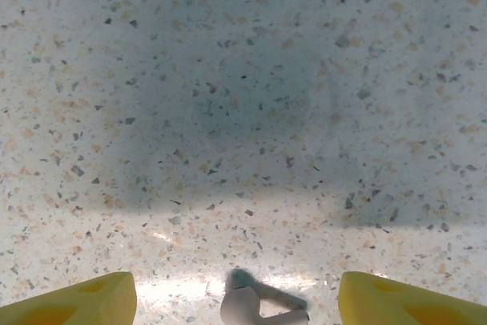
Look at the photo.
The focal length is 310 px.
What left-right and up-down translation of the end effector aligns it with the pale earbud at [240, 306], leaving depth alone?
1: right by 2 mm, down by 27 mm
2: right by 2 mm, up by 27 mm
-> 1
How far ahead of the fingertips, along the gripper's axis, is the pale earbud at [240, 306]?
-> 16 mm
